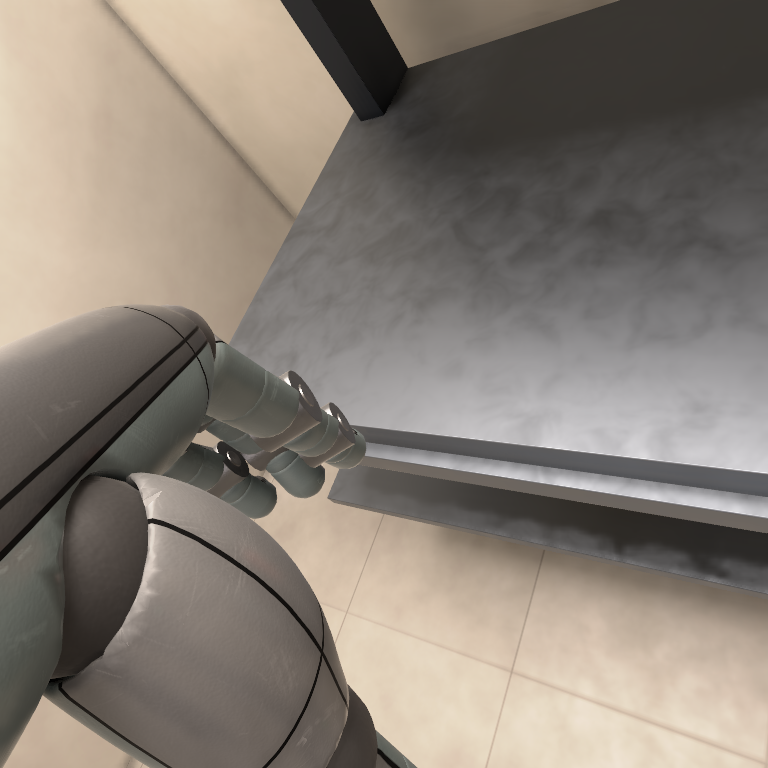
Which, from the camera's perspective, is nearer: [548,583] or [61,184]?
[548,583]

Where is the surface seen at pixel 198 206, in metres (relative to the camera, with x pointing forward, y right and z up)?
(1.758, -0.515, 0.493)

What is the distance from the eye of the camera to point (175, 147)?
5.555 feet

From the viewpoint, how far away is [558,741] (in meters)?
1.185

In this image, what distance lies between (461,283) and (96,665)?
0.814 m

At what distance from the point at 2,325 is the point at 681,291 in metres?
1.350

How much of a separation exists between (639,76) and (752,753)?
3.524 ft

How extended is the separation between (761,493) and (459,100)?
83.3cm

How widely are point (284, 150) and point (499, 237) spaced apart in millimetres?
1095

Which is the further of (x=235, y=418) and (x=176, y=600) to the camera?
(x=235, y=418)

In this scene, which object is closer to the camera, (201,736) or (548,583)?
(201,736)

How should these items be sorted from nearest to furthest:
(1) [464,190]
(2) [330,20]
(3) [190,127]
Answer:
1. (1) [464,190]
2. (2) [330,20]
3. (3) [190,127]

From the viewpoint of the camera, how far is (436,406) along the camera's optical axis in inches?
30.29

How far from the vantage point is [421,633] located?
1440 mm

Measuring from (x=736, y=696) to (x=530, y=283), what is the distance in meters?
0.833

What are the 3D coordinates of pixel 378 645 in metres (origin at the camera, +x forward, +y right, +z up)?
(1.480, -0.013, -0.611)

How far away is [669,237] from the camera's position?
0.722 meters

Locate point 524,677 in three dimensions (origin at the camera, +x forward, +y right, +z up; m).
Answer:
(1.276, 0.283, -0.591)

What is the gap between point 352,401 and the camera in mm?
851

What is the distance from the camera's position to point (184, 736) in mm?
85

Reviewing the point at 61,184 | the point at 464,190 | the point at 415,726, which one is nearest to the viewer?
the point at 464,190

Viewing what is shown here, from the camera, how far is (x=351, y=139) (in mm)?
1246

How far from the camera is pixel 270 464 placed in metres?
0.233
